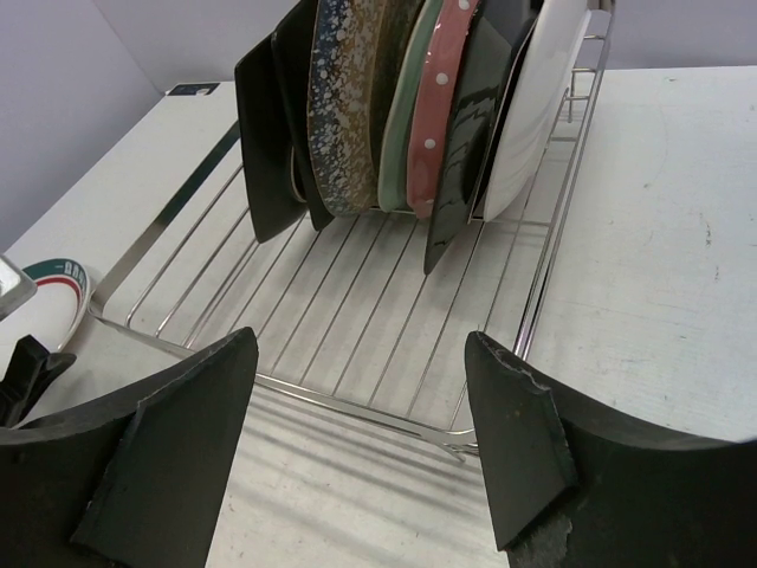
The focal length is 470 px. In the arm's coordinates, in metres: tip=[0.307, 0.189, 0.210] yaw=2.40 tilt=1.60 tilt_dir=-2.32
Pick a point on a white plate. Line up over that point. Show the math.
White plate: pixel (563, 18)
Where the gripper would land: (458, 509)
Offset right in the image ~ 0.115 m
Offset up in the image ~ 0.209 m
Image right, in the arm's axes = (cos(yaw), sin(yaw)) = (cos(2.40), sin(2.40)) = (-0.737, 0.675)
Image up, in the arm's axes = (-sin(yaw), cos(yaw)) = (-0.675, -0.737)
Move = offset right * image right + offset up * image up = 0.115 * (-0.737, 0.675) + 0.209 * (-0.675, -0.737) = (-0.226, -0.076) m
New position = tip + move = (0.307, 0.189) + (-0.226, -0.076) = (0.081, 0.113) m
Length of the move = sqrt((-0.226)**2 + (-0.076)**2) = 0.238 m
Lined up to begin with (within 0.02 m)? 0.238 >= 0.02, so no
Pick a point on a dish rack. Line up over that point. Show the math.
Dish rack: pixel (361, 334)
Where the gripper would land: (458, 509)
Offset right in the image ~ -0.065 m
Offset up in the image ~ 0.142 m
Image right, in the arm's axes = (cos(yaw), sin(yaw)) = (cos(2.40), sin(2.40)) = (-0.737, 0.675)
Image up, in the arm's axes = (-sin(yaw), cos(yaw)) = (-0.675, -0.737)
Move = offset right * image right + offset up * image up = -0.065 * (-0.737, 0.675) + 0.142 * (-0.675, -0.737) = (-0.048, -0.149) m
New position = tip + move = (0.307, 0.189) + (-0.048, -0.149) = (0.259, 0.040) m
Length of the move = sqrt((-0.048)**2 + (-0.149)**2) = 0.157 m
Lined up to begin with (within 0.02 m)? 0.157 >= 0.02, so no
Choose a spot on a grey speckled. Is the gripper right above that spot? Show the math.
Grey speckled: pixel (348, 24)
Where the gripper would land: (458, 509)
Offset right in the image ~ -0.001 m
Offset up in the image ~ 0.185 m
Image right, in the arm's axes = (cos(yaw), sin(yaw)) = (cos(2.40), sin(2.40)) = (-0.737, 0.675)
Image up, in the arm's axes = (-sin(yaw), cos(yaw)) = (-0.675, -0.737)
Move = offset right * image right + offset up * image up = -0.001 * (-0.737, 0.675) + 0.185 * (-0.675, -0.737) = (-0.124, -0.137) m
New position = tip + move = (0.307, 0.189) + (-0.124, -0.137) = (0.183, 0.052) m
Length of the move = sqrt((-0.124)**2 + (-0.137)**2) = 0.185 m
Lined up (within 0.02 m)? 0.185 >= 0.02, so no
